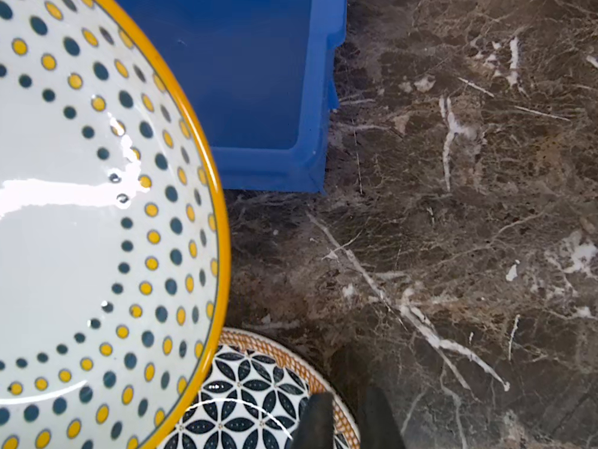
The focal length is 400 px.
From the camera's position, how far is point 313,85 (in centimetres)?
21.7

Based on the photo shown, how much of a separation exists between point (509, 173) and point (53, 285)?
0.27 metres

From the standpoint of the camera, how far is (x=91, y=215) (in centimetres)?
17.1

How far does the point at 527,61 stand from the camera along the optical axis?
28.2cm

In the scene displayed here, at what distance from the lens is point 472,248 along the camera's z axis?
0.891 ft

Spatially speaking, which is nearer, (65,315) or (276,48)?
(65,315)

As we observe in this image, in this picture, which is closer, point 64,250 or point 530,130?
point 64,250

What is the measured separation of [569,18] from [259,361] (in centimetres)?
32.8

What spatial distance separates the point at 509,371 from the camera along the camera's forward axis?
25.5 cm

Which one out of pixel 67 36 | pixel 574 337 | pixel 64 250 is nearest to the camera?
pixel 67 36

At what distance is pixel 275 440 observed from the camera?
0.27 m

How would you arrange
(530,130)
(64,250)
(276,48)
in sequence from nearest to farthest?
(64,250) < (530,130) < (276,48)

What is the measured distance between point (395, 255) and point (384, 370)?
0.235ft

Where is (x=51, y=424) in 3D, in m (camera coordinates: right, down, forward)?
(-0.099, 0.075, 0.187)

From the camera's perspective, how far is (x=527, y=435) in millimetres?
247

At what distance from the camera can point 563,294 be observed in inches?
9.96

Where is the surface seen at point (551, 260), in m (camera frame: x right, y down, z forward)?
(0.172, 0.023, 0.258)

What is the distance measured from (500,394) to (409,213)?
123mm

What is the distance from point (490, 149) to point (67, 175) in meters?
0.26

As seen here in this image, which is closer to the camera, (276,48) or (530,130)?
(530,130)

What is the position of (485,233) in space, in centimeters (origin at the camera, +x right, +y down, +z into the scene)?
(13.2, 0.6, 27.1)

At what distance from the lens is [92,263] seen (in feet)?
0.58

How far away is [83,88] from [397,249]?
20.9 centimetres
